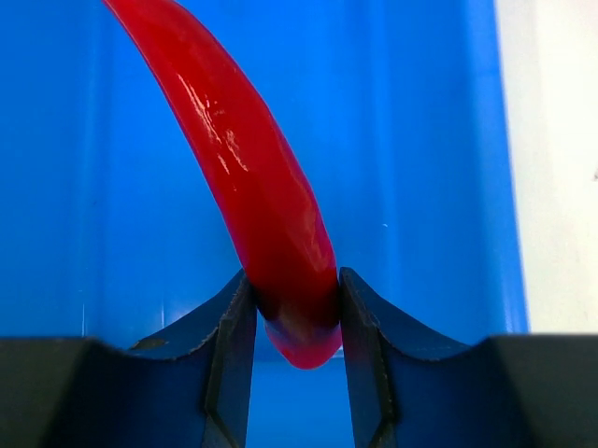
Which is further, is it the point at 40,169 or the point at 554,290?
the point at 554,290

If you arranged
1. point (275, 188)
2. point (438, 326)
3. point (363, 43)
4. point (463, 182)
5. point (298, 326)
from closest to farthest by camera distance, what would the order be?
point (275, 188) < point (298, 326) < point (463, 182) < point (438, 326) < point (363, 43)

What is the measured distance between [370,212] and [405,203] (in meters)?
0.04

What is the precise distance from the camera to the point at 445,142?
0.663 ft

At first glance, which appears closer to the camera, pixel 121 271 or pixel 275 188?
pixel 275 188

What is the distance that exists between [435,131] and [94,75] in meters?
0.27

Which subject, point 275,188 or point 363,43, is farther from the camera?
point 363,43

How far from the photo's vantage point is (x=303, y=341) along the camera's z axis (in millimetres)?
135

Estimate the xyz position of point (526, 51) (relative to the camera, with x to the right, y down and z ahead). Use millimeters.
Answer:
(190, -150, 307)

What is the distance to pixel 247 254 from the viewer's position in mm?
112

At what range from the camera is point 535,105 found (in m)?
0.30

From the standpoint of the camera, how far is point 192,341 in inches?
2.99

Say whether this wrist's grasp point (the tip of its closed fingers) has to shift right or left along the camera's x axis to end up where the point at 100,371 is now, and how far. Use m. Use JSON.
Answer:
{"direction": "left", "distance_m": 0.020}

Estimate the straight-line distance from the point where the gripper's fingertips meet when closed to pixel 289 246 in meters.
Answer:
0.04

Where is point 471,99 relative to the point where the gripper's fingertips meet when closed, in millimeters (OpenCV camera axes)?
(84, -82, 28)

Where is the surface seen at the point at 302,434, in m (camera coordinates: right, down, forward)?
(0.000, 0.154, 0.270)

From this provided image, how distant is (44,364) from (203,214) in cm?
26.4

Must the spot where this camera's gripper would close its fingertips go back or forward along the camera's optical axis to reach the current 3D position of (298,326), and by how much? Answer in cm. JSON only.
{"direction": "back", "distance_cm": 2.0}

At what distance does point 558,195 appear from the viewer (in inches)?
11.54

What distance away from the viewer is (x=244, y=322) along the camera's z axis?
4.22 inches

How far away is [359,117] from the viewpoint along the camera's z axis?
298mm

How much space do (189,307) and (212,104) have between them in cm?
21.9

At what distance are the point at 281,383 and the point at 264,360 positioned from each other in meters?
0.02

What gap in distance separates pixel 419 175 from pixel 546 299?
6.11 inches

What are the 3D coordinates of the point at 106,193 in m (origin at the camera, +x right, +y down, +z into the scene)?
(-0.158, -0.028, 0.292)

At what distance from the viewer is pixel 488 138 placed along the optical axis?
0.561 ft

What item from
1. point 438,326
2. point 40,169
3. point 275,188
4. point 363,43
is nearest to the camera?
point 275,188
